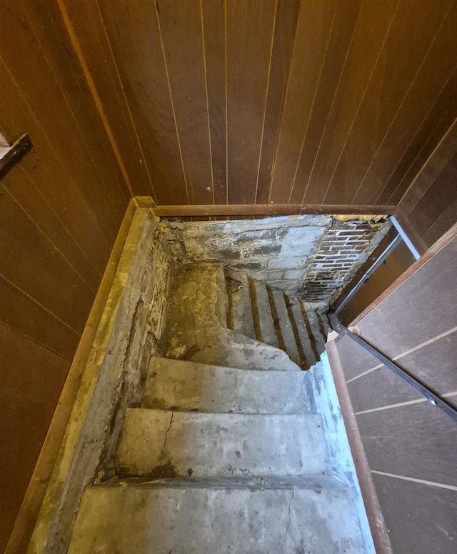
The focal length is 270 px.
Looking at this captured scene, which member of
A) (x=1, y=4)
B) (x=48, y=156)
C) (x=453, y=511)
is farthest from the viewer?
(x=48, y=156)

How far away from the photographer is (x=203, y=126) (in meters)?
1.53

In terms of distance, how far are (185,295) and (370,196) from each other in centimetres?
178

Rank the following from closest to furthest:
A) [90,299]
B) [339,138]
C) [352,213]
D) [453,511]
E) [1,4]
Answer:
[453,511], [1,4], [90,299], [339,138], [352,213]

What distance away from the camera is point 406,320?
875 millimetres

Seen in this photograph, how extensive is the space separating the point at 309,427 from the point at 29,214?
1731 millimetres

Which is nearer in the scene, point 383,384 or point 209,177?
point 383,384

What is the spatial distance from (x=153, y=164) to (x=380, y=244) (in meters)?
2.13

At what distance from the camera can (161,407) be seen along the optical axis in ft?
5.92

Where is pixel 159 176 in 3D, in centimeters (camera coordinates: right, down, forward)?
(-45, -66, 181)

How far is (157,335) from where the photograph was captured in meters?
2.20

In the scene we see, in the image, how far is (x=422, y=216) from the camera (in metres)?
1.93

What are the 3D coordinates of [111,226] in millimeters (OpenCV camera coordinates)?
(-685, -296, 1599)

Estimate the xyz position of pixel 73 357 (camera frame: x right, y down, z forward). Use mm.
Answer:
(-687, 355, 1218)

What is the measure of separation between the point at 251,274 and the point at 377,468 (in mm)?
2171

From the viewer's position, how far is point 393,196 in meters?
2.07

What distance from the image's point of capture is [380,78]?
4.41ft

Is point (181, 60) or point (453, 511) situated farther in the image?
point (181, 60)

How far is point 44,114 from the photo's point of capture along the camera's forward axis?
104cm

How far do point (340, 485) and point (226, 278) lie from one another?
1980mm

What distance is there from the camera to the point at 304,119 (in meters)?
1.50

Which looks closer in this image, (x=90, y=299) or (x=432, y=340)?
(x=432, y=340)

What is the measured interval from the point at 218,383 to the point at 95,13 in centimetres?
201
